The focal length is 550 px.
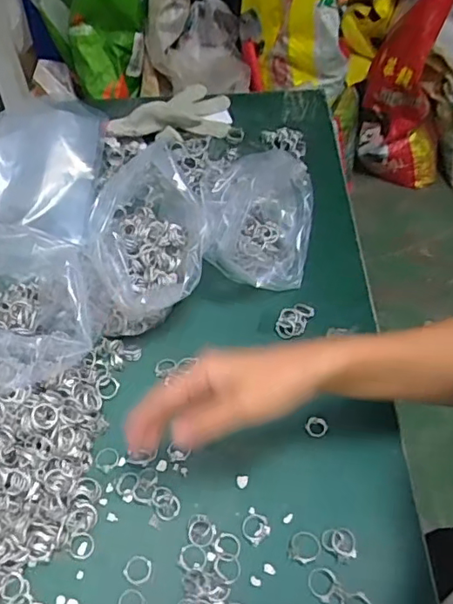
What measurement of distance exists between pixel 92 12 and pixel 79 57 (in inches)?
5.55

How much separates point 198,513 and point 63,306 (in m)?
0.26

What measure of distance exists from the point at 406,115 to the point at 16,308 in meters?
1.51

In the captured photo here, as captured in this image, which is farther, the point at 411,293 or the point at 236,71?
the point at 236,71

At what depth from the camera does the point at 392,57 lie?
1.60 metres

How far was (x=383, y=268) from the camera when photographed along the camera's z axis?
58.38 inches

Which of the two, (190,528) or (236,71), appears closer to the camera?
(190,528)

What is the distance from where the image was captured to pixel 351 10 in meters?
1.73

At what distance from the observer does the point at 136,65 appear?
1.65m

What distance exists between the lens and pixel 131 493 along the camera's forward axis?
18.18 inches

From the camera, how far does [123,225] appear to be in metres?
0.59

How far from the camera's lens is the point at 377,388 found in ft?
1.36

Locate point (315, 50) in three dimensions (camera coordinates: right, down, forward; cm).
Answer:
(24.5, -69.2, 156.5)

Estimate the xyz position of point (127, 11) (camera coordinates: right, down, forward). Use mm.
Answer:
(-272, -794, 1536)

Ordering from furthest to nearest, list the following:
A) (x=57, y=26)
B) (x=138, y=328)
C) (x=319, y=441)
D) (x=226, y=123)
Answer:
(x=57, y=26) → (x=226, y=123) → (x=138, y=328) → (x=319, y=441)

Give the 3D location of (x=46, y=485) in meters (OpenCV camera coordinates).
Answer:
(-0.151, 0.154, 0.452)

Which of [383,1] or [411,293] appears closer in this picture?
[411,293]

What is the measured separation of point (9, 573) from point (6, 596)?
0.65 inches

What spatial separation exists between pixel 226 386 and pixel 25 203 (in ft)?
1.43

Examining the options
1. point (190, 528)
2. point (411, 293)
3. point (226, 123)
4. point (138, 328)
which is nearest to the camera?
point (190, 528)

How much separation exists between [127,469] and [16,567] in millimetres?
115

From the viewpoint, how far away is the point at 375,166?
73.86 inches

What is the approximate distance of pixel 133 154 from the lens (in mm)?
775
